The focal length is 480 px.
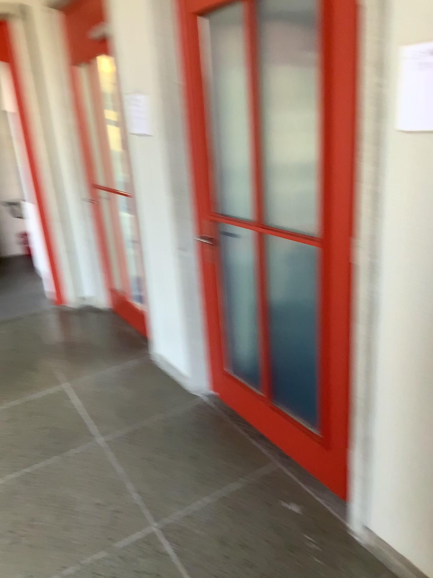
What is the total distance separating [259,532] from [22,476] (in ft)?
3.78

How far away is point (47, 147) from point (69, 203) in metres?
0.48

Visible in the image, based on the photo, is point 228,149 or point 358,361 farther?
point 228,149

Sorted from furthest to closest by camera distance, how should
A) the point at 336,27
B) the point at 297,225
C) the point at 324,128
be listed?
the point at 297,225, the point at 324,128, the point at 336,27

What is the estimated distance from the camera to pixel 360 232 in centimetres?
145

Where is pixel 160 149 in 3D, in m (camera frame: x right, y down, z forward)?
(-0.28, -0.68, 2.46)

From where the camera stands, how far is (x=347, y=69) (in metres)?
1.32

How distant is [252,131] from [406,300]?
0.92 meters

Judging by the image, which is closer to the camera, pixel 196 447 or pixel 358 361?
pixel 358 361

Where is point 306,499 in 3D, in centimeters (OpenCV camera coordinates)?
(39, 92, 204)

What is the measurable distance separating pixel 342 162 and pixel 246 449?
59.4 inches

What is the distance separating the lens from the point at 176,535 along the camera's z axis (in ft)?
6.25

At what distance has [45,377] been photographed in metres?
3.13

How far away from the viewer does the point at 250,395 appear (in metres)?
2.41

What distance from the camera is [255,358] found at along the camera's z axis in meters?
2.33

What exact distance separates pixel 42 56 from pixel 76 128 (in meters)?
0.59

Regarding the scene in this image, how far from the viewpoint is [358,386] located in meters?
1.62

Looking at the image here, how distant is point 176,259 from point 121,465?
106 cm

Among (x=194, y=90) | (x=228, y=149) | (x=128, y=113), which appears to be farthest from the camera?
(x=128, y=113)

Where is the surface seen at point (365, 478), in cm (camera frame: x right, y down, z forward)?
(54, 70, 172)

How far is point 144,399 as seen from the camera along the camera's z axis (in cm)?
281

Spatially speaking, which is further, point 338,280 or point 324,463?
point 324,463

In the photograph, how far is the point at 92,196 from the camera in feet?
11.9
